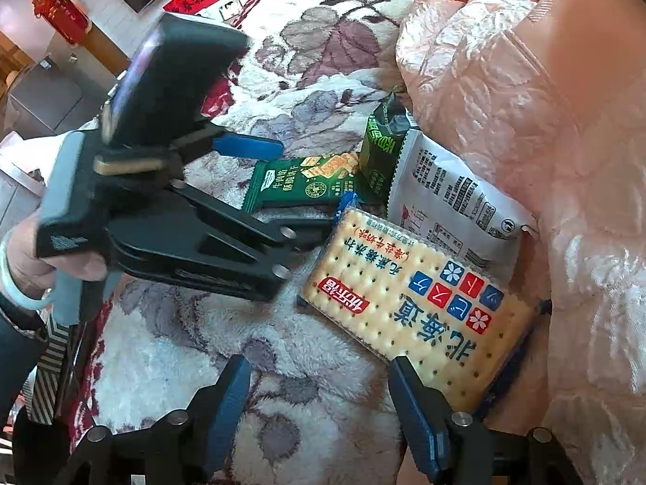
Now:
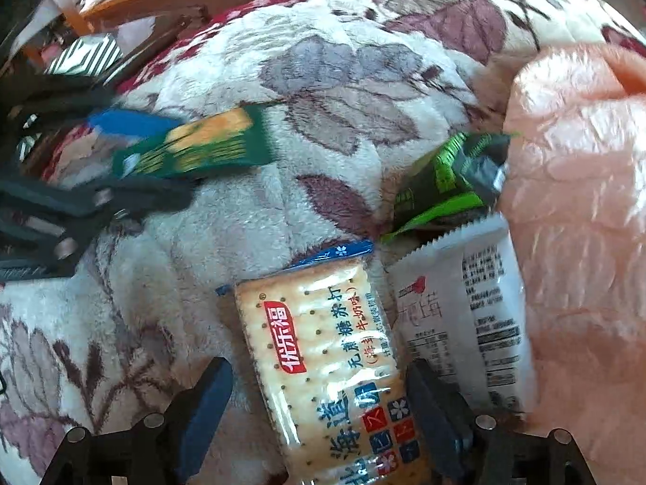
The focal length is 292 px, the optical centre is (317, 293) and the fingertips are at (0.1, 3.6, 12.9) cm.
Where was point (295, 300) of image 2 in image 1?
[334, 268]
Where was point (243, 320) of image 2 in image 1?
[316, 306]
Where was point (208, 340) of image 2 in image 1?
[295, 326]
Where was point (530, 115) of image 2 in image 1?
[416, 72]
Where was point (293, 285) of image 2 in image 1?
[327, 262]
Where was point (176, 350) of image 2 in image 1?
[274, 347]
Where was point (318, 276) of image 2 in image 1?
[335, 243]
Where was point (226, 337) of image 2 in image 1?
[309, 318]
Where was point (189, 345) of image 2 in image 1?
[283, 338]
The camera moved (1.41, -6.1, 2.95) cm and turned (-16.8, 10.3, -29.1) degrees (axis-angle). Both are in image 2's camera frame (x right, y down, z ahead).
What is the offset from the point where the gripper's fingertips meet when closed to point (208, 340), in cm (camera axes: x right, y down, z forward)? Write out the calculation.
In image 1: (295, 326)
Lens distortion: small
Without the rotation = (295, 326) rotated by (16.8, -10.3, 29.1) degrees = (250, 213)
Shift in y = 213 - 340 = -127 px
Pixels from centre = 213 - 293 = -80 px
Depth = (focal length * move down - pixels from centre * move ahead) / shift = (292 * (-6.1) - (-80) * 2.95) / (-127) = (-1781.2 - (-236)) / (-127) = -1545.2 / (-127) = 12.2 cm
Right of the camera ≈ -4.8 cm
Down from the camera ≈ 2.1 cm
Offset = (right, down, depth) - fingertips = (-4.8, 2.1, 12.2) - (0.1, 3.6, 12.9) = (-4.9, -1.5, -0.7) cm
Would closing now pinch that exact spot? maybe
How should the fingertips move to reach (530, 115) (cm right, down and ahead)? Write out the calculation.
In image 1: (416, 72)
Lens distortion: too large to triangulate
Depth ≈ 11.1 cm
Right of the camera ≈ 12.4 cm
Down from the camera ≈ -10.4 cm
Offset = (right, down, depth) - fingertips = (12.4, -10.4, 11.1) - (0.1, 3.6, 12.9) = (12.3, -14.0, -1.8) cm
Would closing now pinch that exact spot? no
